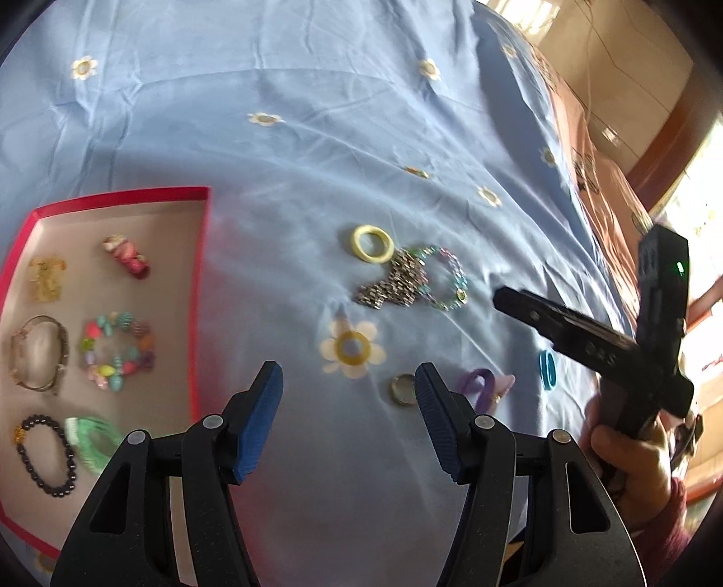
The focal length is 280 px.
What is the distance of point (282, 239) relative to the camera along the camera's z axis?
22.2 cm

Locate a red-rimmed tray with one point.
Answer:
(197, 289)

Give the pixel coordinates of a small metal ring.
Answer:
[401,388]

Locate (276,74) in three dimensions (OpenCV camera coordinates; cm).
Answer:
(-10.9, -33.8, 31.2)

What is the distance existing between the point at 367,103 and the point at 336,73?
75mm

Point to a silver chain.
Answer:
(393, 284)

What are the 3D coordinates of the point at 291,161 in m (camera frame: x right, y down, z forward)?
(-0.060, -0.143, 0.265)

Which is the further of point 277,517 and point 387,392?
point 387,392

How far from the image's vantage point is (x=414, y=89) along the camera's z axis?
398mm

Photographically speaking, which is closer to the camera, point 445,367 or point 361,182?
point 445,367

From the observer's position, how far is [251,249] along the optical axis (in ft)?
0.69

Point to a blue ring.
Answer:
(547, 370)

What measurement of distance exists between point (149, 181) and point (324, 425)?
0.27 metres

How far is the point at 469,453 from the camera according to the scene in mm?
65

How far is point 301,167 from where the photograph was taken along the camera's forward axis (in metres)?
0.26

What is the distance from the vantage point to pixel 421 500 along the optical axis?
0.13 m

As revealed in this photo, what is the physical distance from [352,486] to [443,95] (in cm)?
59.0

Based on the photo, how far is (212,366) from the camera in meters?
0.16

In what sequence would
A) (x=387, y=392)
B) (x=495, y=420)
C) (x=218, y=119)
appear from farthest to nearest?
1. (x=218, y=119)
2. (x=387, y=392)
3. (x=495, y=420)

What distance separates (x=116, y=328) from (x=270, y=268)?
12.7 centimetres

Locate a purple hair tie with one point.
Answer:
(481, 385)

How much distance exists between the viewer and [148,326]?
6.03 inches

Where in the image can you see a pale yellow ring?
[373,244]
